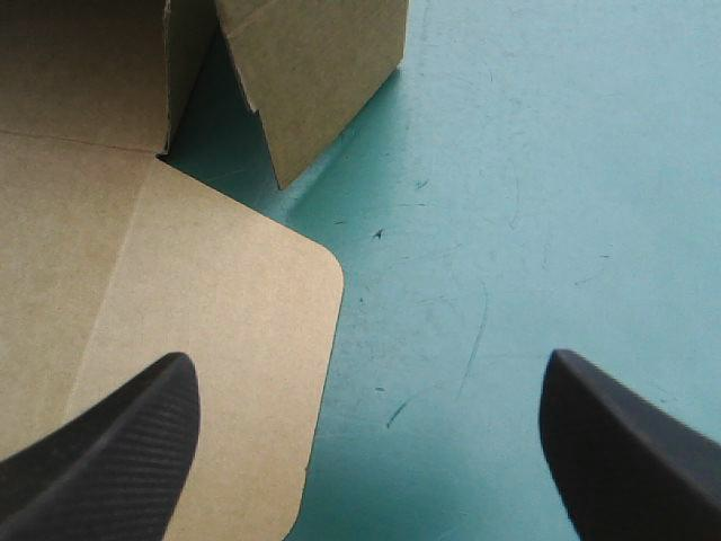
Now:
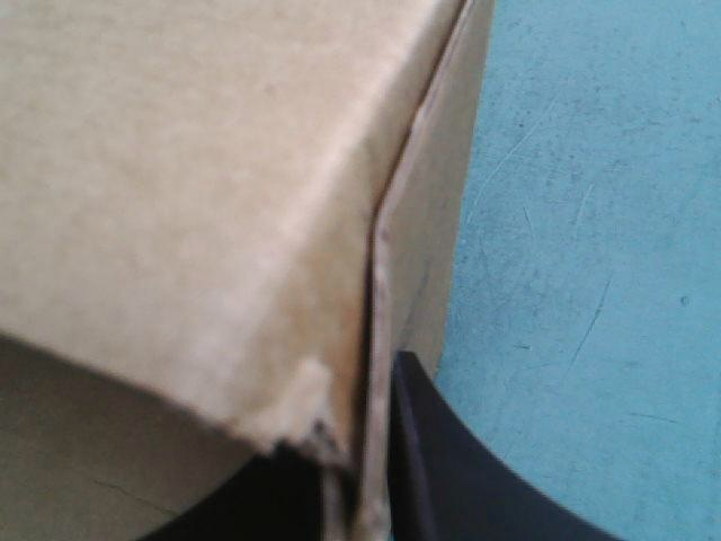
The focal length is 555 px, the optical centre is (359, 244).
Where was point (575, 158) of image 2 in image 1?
out of view
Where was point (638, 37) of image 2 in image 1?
out of view
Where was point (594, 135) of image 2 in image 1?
out of view
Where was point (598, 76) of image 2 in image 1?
out of view
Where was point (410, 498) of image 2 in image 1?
on the gripper
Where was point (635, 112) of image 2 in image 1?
out of view
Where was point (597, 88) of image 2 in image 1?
out of view
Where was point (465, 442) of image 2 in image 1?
on the gripper
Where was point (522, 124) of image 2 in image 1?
out of view
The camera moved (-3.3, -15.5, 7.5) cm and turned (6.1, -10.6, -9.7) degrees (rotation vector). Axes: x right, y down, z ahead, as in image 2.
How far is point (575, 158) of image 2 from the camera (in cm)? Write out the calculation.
Match in image 1: out of view, so can't triangulate
Depth ≈ 28.5 cm
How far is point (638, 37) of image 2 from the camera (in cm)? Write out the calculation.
Match in image 1: out of view, so can't triangulate
Depth ≈ 31.7 cm
